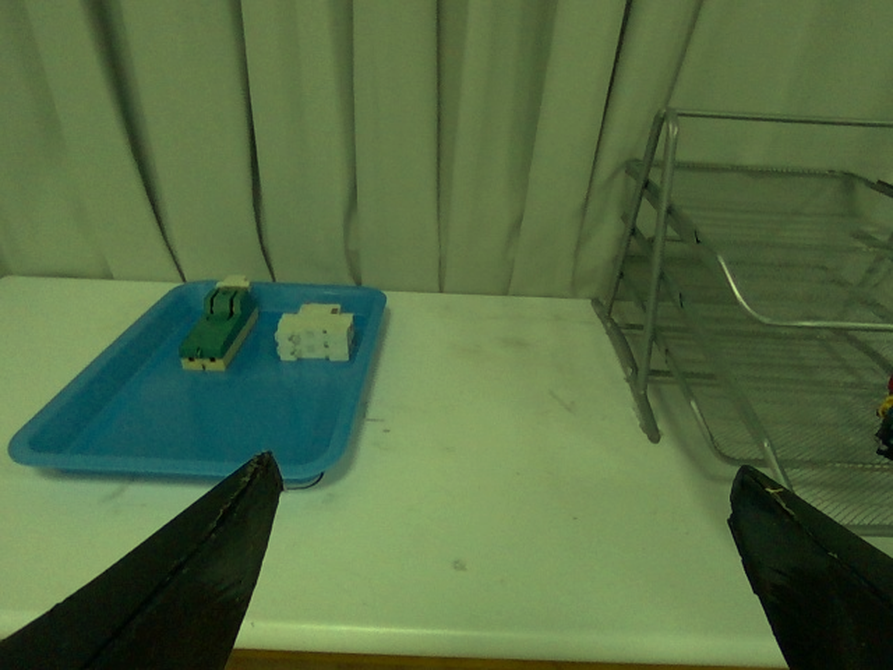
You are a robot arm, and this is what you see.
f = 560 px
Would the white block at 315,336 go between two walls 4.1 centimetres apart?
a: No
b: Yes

a

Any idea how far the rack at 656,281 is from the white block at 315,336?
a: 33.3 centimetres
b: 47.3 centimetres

a

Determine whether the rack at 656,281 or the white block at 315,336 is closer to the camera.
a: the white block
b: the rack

b

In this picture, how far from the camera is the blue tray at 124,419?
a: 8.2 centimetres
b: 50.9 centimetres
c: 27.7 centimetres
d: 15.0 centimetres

b

